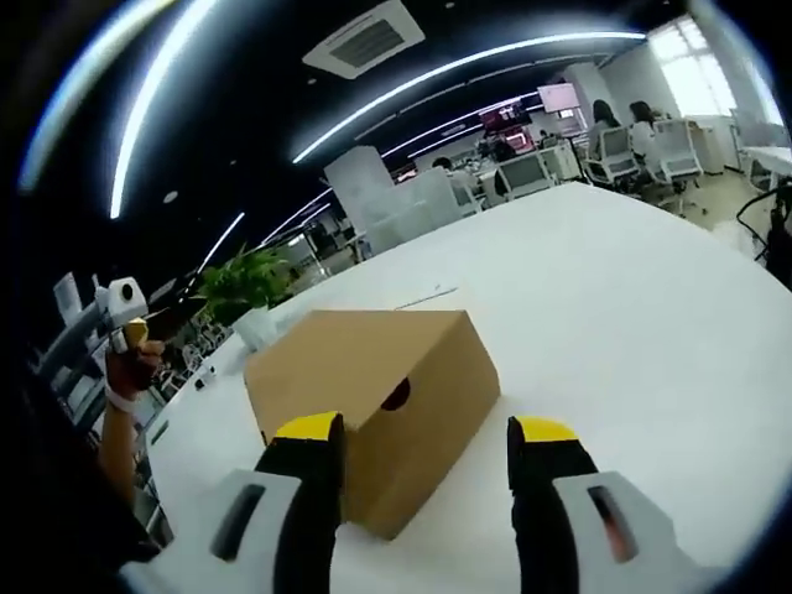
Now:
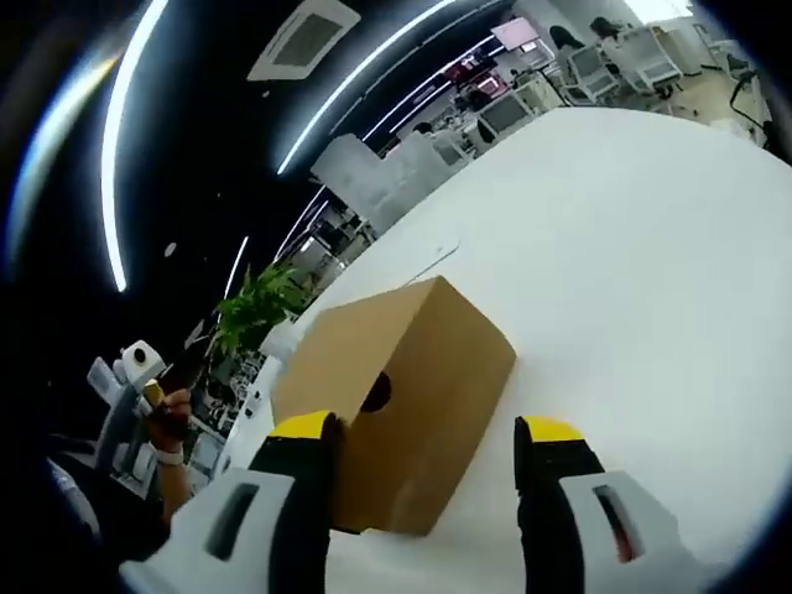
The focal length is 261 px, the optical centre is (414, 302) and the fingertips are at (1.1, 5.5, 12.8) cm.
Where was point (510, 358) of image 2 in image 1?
[496, 394]
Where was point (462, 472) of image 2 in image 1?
[436, 485]
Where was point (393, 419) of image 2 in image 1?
[390, 429]
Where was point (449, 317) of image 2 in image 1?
[465, 346]
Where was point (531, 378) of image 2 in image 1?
[511, 414]
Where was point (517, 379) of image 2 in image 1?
[498, 413]
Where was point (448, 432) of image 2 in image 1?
[437, 445]
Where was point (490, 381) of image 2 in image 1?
[478, 409]
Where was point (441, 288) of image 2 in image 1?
[465, 320]
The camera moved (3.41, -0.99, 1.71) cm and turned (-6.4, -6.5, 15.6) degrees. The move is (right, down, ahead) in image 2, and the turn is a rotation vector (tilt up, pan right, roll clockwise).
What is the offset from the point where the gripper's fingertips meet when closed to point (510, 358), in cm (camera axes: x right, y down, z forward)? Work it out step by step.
In image 1: (496, 394)
Lens distortion: too large to triangulate
Depth ≈ 17.2 cm
Right of the camera ≈ 6.8 cm
Down from the camera ≈ 4.0 cm
Offset = (right, down, depth) − fingertips = (6.8, 4.0, 17.2) − (1.1, 5.5, 12.8) = (5.7, -1.5, 4.4) cm
Between the fingers? no
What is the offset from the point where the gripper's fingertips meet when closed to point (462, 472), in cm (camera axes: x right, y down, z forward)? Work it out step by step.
In image 1: (436, 485)
Lens distortion: too large to triangulate
Depth ≈ 14.1 cm
Right of the camera ≈ 3.1 cm
Down from the camera ≈ 11.1 cm
Offset = (right, down, depth) − fingertips = (3.1, 11.1, 14.1) − (1.1, 5.5, 12.8) = (2.0, 5.6, 1.3) cm
Between the fingers? no
